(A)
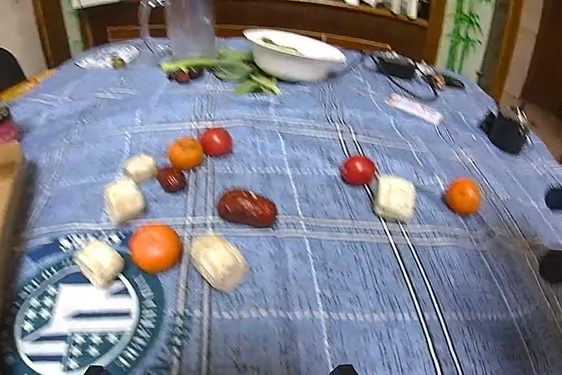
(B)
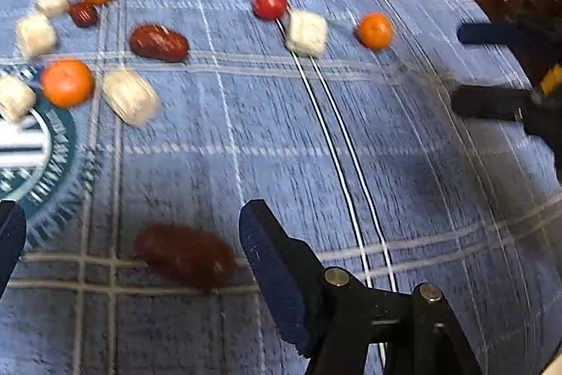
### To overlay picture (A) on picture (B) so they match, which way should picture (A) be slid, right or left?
left

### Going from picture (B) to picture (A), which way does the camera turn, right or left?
left

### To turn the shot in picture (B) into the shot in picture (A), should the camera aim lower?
no

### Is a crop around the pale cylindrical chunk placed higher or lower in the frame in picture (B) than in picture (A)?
higher

